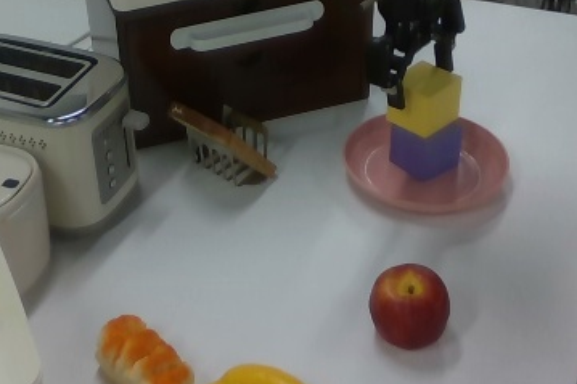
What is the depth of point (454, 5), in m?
1.171
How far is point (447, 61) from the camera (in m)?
1.204
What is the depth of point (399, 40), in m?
1.128
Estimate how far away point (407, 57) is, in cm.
113.5
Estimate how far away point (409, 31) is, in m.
1.133
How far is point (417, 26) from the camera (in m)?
1.139
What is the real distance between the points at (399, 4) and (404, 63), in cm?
7.5
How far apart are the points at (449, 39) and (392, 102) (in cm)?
10.7
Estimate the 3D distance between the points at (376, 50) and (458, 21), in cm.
13.7
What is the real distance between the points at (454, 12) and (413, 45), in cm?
8.2
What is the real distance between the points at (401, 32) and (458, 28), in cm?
10.9
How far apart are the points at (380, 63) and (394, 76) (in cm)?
3.3
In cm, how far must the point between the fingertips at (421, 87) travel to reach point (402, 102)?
5.1
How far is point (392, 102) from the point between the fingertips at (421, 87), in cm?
5.8
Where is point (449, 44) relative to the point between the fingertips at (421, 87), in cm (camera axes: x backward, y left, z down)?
1.0, -3.0, -5.3
